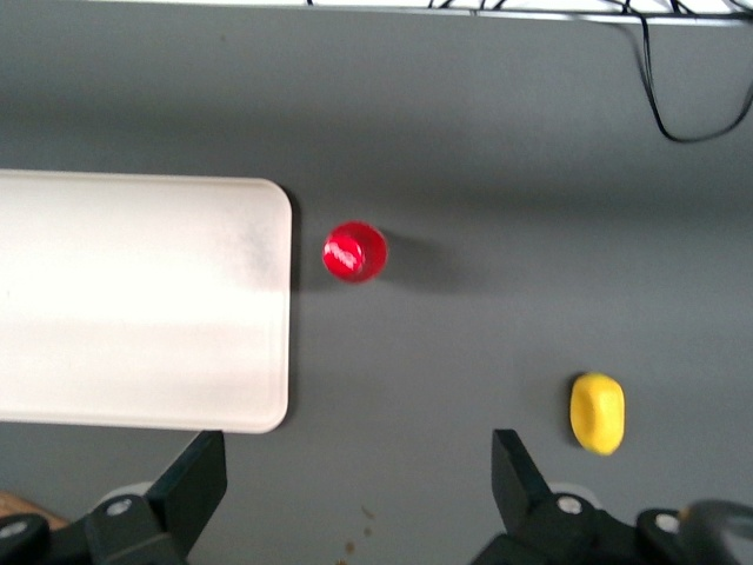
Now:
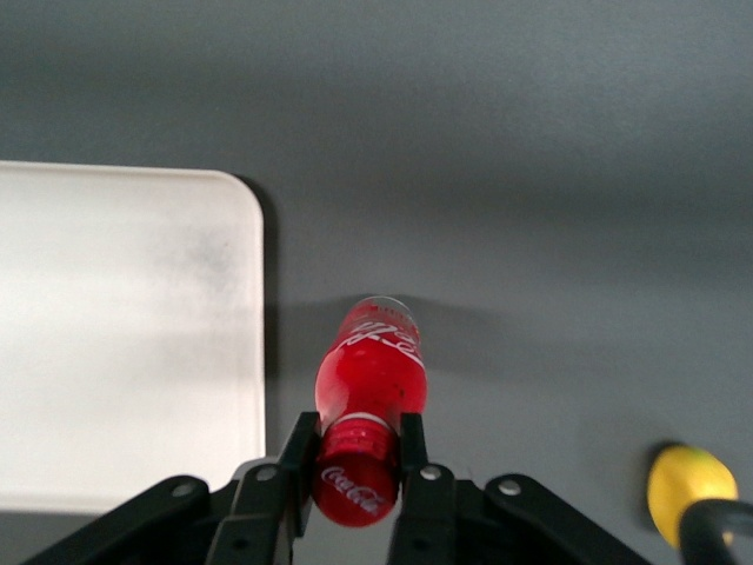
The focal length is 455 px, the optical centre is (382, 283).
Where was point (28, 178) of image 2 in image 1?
[136, 186]
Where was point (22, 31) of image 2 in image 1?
[143, 95]
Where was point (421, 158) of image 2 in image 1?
[397, 171]
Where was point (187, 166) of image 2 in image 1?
[242, 177]
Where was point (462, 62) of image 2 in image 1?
[422, 110]
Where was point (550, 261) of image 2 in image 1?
[486, 240]
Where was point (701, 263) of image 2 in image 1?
[591, 240]
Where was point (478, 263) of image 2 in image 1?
[437, 241]
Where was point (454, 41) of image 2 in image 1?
[416, 98]
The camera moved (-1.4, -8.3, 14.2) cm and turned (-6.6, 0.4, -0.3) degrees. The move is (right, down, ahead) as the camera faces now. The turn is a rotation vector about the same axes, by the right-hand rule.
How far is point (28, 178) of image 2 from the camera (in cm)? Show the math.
Match in image 1: (136, 186)
Lens distortion: small
With the camera's turn undone = (136, 186) rotated by (6.6, -0.4, 0.3) degrees = (124, 128)
Disparity in x = 124 - 28 = 96 px
Pixels from centre = 124 - 382 = -258 px
Depth = (focal length * move right - pixels from centre * move ahead) / disparity = (455 * (-1.4) - (-258) * 14.2) / 96 = (-637 - (-3663.6)) / 96 = 3026.6 / 96 = 31.5 cm
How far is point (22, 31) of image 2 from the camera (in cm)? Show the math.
Match in image 1: (143, 95)
Lens distortion: small
With the camera's turn undone = (143, 95) rotated by (6.6, -0.4, 0.3) degrees = (126, 28)
Disparity in x = 126 - 22 = 104 px
Pixels from centre = 126 - 382 = -256 px
Depth = (focal length * move right - pixels from centre * move ahead) / disparity = (455 * (-1.4) - (-256) * 14.2) / 104 = (-637 - (-3635.2)) / 104 = 2998.2 / 104 = 28.8 cm
